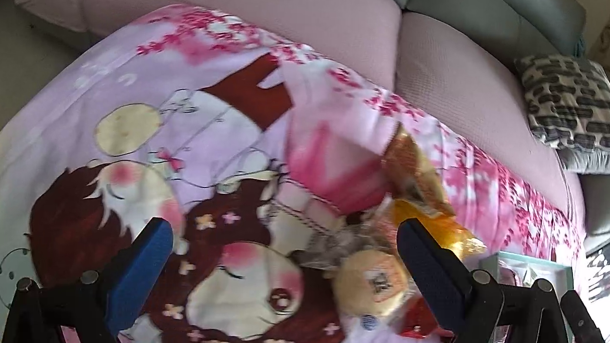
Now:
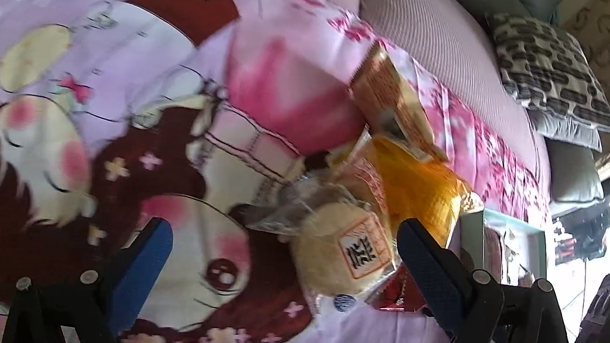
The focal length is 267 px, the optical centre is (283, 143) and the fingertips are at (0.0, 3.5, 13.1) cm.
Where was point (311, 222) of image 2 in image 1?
[346, 261]
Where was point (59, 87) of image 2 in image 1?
[157, 158]
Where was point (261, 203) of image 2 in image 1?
[312, 250]
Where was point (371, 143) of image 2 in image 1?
[392, 205]
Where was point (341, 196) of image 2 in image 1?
[368, 244]
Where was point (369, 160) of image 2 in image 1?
[389, 218]
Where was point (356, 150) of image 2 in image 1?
[379, 210]
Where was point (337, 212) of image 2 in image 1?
[365, 254]
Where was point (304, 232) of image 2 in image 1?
[341, 268]
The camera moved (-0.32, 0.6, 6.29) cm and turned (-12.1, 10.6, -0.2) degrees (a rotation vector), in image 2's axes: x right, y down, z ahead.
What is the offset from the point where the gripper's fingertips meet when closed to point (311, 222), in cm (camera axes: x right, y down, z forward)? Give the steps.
In image 1: (346, 261)
Lens distortion: too large to triangulate
Depth by eye ~ 13.0 cm
Right of the camera = (x - centre x) * depth / focal length = (311 - 283) * 13.0 / 267 = 1.4 cm
Down from the camera = (y - centre y) * depth / focal length = (222 - 143) * 13.0 / 267 = 3.8 cm
From the fingertips = (right, down, depth) - fingertips = (1.4, 3.8, 13.0) - (0.0, 3.5, 13.1) = (1.4, 0.3, -0.1) cm
Between the fingers? yes
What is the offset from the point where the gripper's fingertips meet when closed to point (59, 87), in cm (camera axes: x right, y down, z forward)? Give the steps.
In image 1: (157, 158)
Lens distortion: too large to triangulate
Depth by eye ~ 12.5 cm
Right of the camera ~ -14.5 cm
Down from the camera ~ -3.6 cm
From the fingertips = (right, down, depth) - fingertips = (-14.5, -3.6, 12.5) - (0.0, 3.5, 13.1) = (-14.5, -7.1, -0.6) cm
Between the fingers? no
